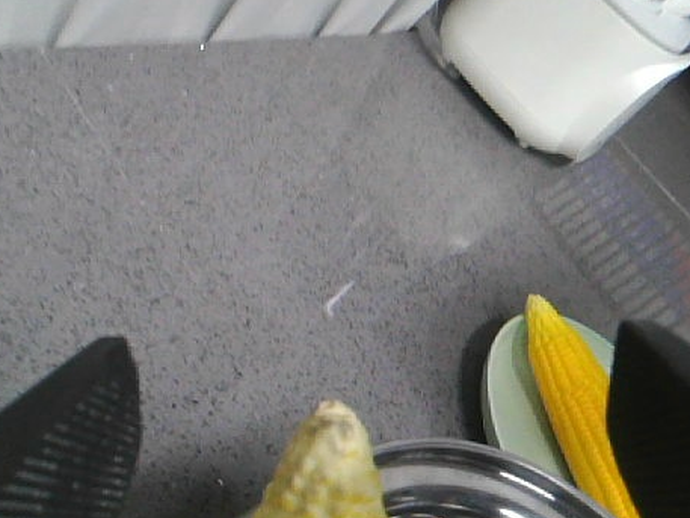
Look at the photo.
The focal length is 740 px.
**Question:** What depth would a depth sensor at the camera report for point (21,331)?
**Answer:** 33.8 cm, roughly.

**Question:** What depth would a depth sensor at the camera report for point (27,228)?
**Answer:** 36.7 cm, roughly.

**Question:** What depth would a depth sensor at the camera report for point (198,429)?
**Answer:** 36.0 cm, roughly.

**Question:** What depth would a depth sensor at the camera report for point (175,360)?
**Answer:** 37.3 cm, roughly.

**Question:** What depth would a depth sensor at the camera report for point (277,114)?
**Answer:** 53.1 cm, roughly.

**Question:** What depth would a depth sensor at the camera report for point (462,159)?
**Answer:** 64.7 cm, roughly.

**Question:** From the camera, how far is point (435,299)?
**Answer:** It's about 51.3 cm away.

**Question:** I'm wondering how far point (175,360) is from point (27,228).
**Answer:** It comes to 9.6 cm.

